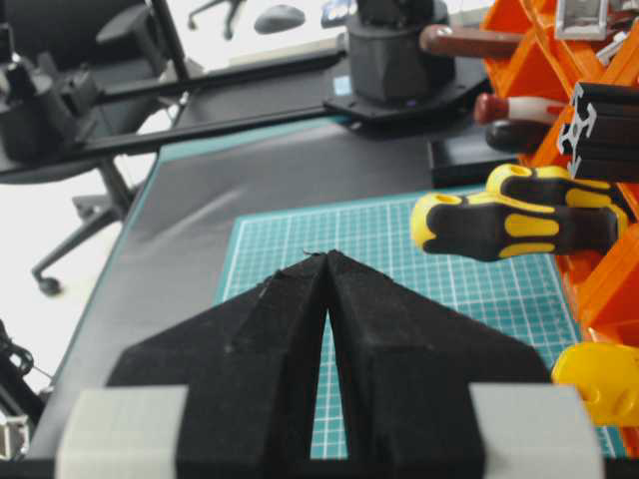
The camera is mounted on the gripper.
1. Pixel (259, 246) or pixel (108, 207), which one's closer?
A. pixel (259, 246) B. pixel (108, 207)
A. pixel (259, 246)
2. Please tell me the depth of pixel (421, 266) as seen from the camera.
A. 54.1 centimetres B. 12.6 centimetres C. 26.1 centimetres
A. 54.1 centimetres
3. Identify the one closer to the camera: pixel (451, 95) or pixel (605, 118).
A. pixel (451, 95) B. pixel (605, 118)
B. pixel (605, 118)
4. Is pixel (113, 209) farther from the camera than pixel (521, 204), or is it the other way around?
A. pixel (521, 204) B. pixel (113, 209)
B. pixel (113, 209)
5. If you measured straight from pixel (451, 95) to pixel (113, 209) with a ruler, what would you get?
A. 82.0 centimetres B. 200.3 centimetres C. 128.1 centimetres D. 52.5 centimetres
C. 128.1 centimetres
